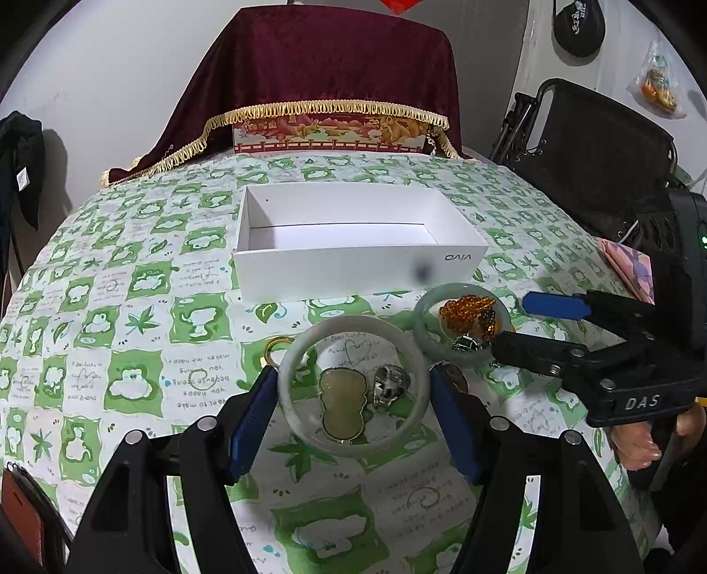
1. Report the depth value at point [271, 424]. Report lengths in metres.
Somewhere near 0.125 metres.
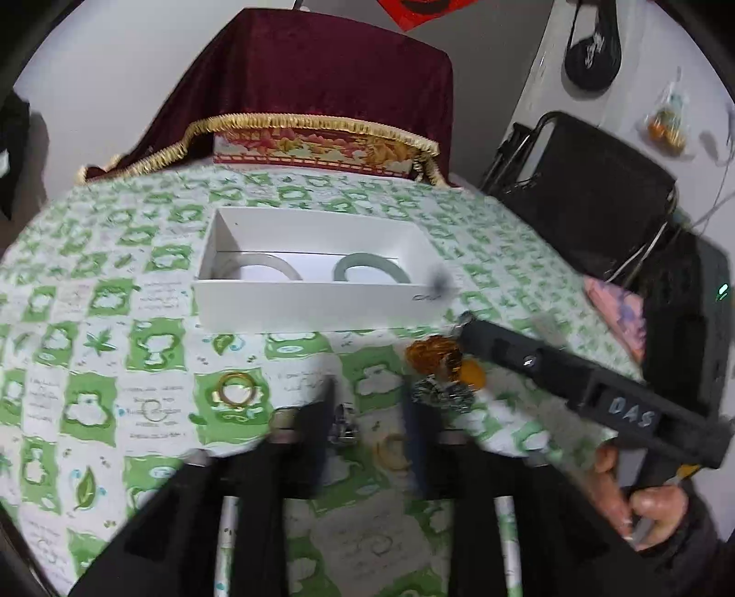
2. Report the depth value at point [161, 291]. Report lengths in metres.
Somewhere near 0.172 metres.
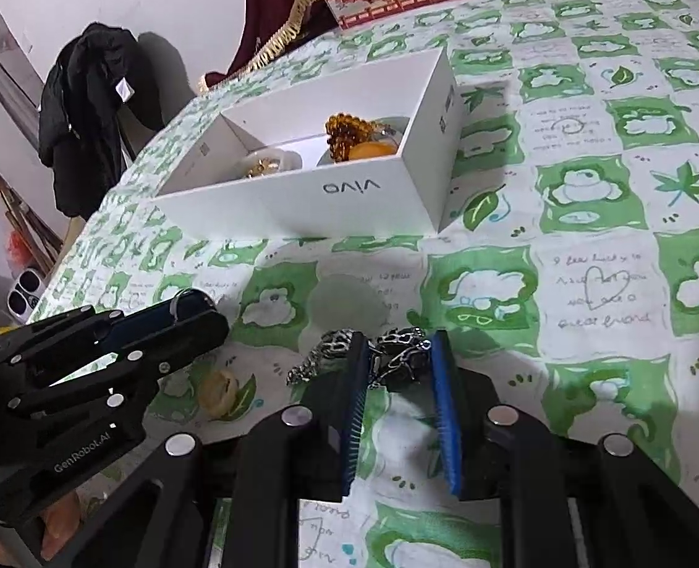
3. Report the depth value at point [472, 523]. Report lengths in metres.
Somewhere near 0.091 metres.
